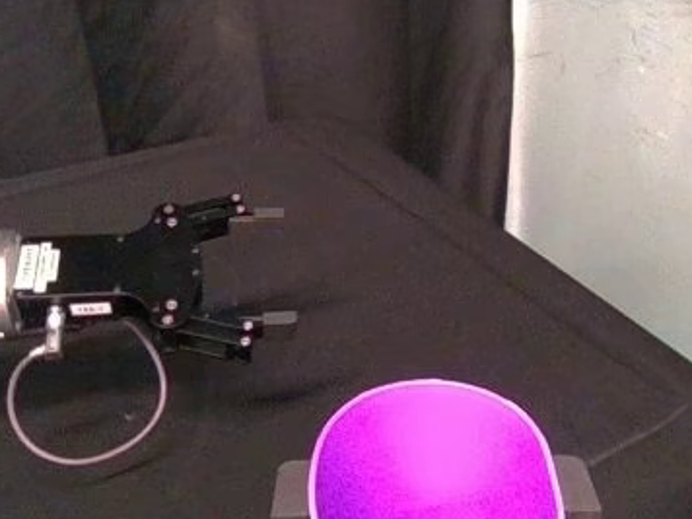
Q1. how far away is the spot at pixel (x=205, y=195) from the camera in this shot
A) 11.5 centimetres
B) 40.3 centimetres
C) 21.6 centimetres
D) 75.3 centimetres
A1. D

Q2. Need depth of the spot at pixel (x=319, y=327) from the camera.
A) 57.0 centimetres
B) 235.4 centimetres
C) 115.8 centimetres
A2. A

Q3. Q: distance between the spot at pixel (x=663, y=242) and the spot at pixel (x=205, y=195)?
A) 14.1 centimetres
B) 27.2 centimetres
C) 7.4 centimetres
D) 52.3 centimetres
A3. D

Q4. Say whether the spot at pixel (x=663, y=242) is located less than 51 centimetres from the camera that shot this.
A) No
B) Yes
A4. A

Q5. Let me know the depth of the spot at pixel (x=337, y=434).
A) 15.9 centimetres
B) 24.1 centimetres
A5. A

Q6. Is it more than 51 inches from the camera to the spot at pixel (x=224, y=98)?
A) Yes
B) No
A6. B

